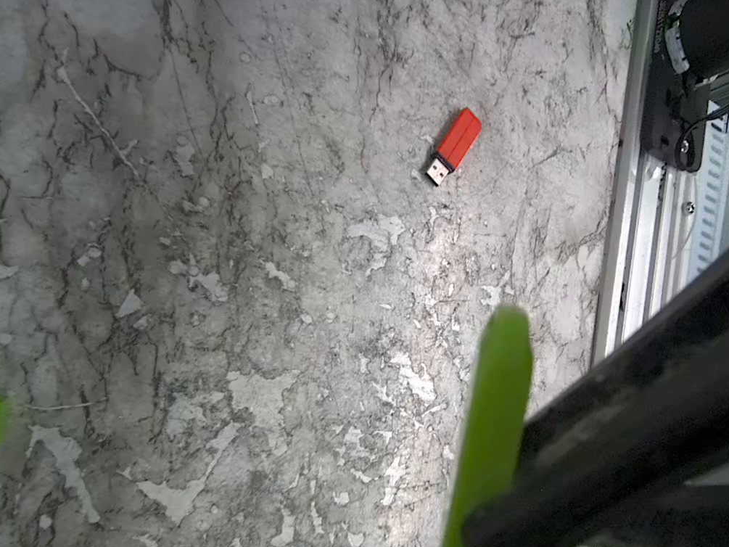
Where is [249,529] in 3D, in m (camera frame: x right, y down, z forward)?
(-0.058, 0.125, 0.257)

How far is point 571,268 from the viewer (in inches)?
13.31

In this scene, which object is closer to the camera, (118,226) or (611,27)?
(118,226)

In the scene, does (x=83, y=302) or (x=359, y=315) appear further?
(x=359, y=315)

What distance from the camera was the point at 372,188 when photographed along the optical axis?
292 millimetres

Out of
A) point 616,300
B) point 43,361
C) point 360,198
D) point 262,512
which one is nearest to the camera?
point 43,361

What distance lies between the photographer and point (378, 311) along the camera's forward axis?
288 millimetres

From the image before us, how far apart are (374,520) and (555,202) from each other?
9.18 inches

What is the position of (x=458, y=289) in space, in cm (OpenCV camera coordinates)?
(6.3, 1.0, 30.7)

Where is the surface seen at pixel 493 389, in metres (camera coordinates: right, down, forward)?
(0.019, 0.016, 0.066)

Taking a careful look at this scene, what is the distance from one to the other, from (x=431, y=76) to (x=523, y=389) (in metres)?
0.278

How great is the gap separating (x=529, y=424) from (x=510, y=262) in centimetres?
25.1

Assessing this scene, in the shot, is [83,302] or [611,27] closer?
[83,302]

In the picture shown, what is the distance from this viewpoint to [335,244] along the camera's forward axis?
0.283 meters

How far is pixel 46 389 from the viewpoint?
23.6 cm

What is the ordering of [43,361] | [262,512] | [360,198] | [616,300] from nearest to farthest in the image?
[43,361], [262,512], [360,198], [616,300]

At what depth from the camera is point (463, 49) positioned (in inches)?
12.57

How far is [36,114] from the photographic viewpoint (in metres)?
0.244

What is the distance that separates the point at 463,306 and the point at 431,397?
0.191 feet

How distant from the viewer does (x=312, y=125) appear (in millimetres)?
283

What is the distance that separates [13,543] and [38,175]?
0.147 m

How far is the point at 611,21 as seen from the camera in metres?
0.366
